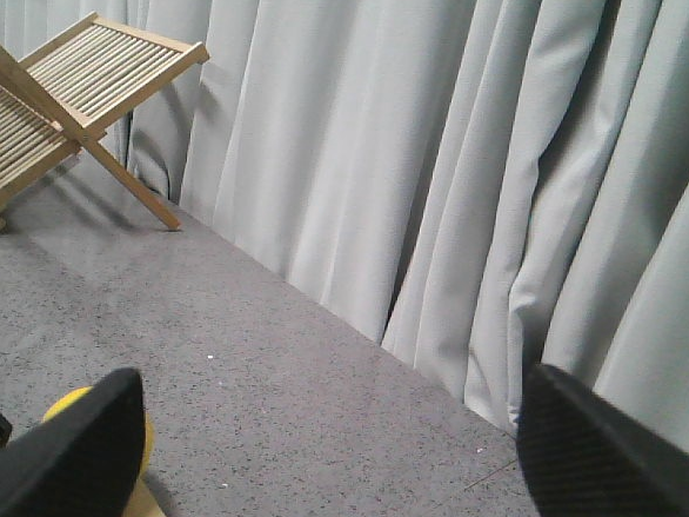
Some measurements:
Operator: Distance of the spot at pixel (644, 256) from the lens? Answer in centimeters.
Robot: Estimated at 45.4 centimeters.
Operator: What's the depth to the spot at pixel (589, 30)? Answer in centimeters.
Robot: 47.0 centimeters from the camera.
Operator: How much farther into the scene does the spot at pixel (15, 337) lie than the spot at pixel (273, 512)? Answer in centimeters.
Robot: The gap is 12.7 centimeters.
Operator: What's the camera depth reading for the spot at pixel (560, 107)? Answer in centimeters.
Robot: Looks like 48.2 centimeters.
